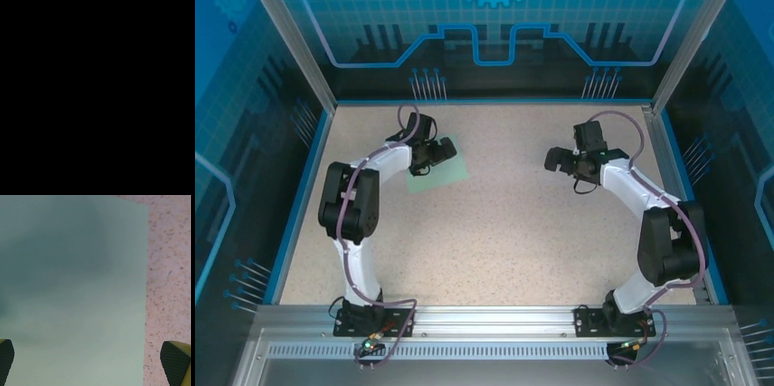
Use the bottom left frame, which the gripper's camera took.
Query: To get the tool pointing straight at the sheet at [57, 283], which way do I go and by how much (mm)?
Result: left 24, up 20
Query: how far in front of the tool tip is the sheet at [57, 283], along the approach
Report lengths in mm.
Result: 48
